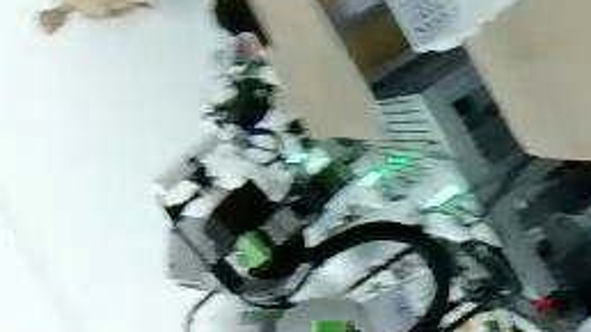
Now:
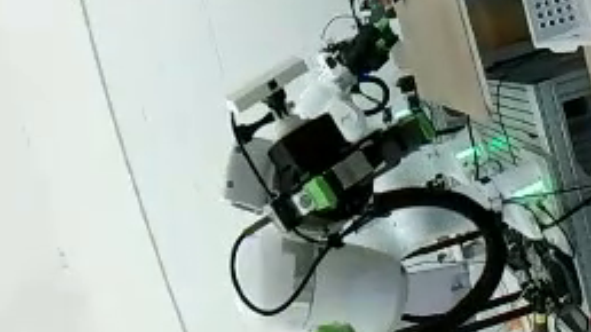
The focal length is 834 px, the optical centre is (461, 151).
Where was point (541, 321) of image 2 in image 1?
[491, 319]
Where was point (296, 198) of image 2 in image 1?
[231, 259]
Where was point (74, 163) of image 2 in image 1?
out of view
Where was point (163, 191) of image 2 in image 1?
[88, 296]
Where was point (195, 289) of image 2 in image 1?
out of view
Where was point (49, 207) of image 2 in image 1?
out of view
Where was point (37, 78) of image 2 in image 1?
out of view
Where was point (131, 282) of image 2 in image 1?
out of view
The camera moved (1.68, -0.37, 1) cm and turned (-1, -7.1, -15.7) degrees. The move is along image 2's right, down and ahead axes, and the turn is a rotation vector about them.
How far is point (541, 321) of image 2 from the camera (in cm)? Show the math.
Match in image 1: (491, 319)
Lens distortion: small
With the camera's turn undone = (491, 319) rotated by (1, 7.1, 15.7) degrees = (549, 321)
Parallax in x = 549 − 541 = 8 px, too small to triangulate
Depth by eye ≈ 222.6 cm
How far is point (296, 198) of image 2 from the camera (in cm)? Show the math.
Match in image 1: (231, 259)
Lens distortion: too large to triangulate
Depth by eye ≈ 64.4 cm
